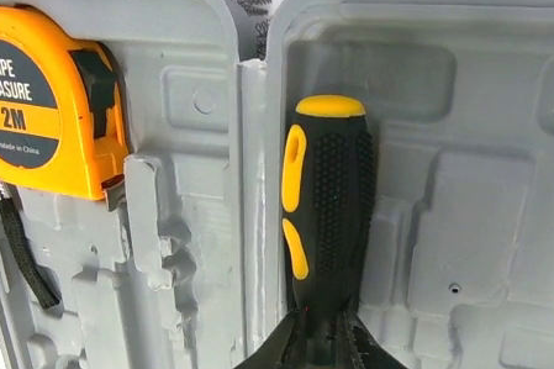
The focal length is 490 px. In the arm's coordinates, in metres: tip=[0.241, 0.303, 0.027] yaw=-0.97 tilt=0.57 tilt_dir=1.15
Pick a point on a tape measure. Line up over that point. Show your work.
Tape measure: at (32, 91)
Going straight down, the gripper lands at: (331, 304)
Gap right in the picture ≈ -0.089 m
Gap up in the picture ≈ 0.066 m
Picture right, in the arm's axes = (cos(yaw), sin(yaw)) = (cos(-0.97), sin(-0.97)) = (0.565, -0.825)
Picture up, in the arm's axes = (-sin(yaw), cos(yaw)) = (0.825, 0.565)
Move = gap right · picture right + gap up · picture up = -0.089 · (0.565, -0.825) + 0.066 · (0.825, 0.565) = (0.004, 0.111) m
New position = tip + move = (0.241, 0.303) + (0.004, 0.111) = (0.245, 0.414) m
Distance to move = √(0.004² + 0.111²) = 0.111 m
Lined up before moving (within 0.02 m)? 0.111 ≥ 0.02, so no
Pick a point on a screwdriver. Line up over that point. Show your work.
Screwdriver: at (328, 156)
Going straight down, the gripper lands at: (331, 304)
Gap right in the picture ≈ 0.005 m
Gap up in the picture ≈ 0.051 m
Picture right, in the arm's axes = (cos(yaw), sin(yaw)) = (cos(-0.97), sin(-0.97)) = (0.565, -0.825)
Picture up, in the arm's axes = (-sin(yaw), cos(yaw)) = (0.825, 0.565)
Move = gap right · picture right + gap up · picture up = 0.005 · (0.565, -0.825) + 0.051 · (0.825, 0.565) = (0.045, 0.025) m
New position = tip + move = (0.241, 0.303) + (0.045, 0.025) = (0.286, 0.328) m
Distance to move = √(0.045² + 0.025²) = 0.051 m
Lined up before moving (within 0.02 m)? 0.051 ≥ 0.02, so no
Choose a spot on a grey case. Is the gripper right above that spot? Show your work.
Grey case: at (539, 261)
Going straight down, the gripper lands at: (331, 304)
Gap right in the picture ≈ 0.060 m
Gap up in the picture ≈ 0.023 m
Picture right, in the arm's axes = (cos(yaw), sin(yaw)) = (cos(-0.97), sin(-0.97)) = (0.565, -0.825)
Picture up, in the arm's axes = (-sin(yaw), cos(yaw)) = (0.825, 0.565)
Move = gap right · picture right + gap up · picture up = 0.060 · (0.565, -0.825) + 0.023 · (0.825, 0.565) = (0.053, -0.037) m
New position = tip + move = (0.241, 0.303) + (0.053, -0.037) = (0.294, 0.266) m
Distance to move = √(0.053² + (-0.037)²) = 0.065 m
Lined up (within 0.02 m)? 0.065 ≥ 0.02, so no
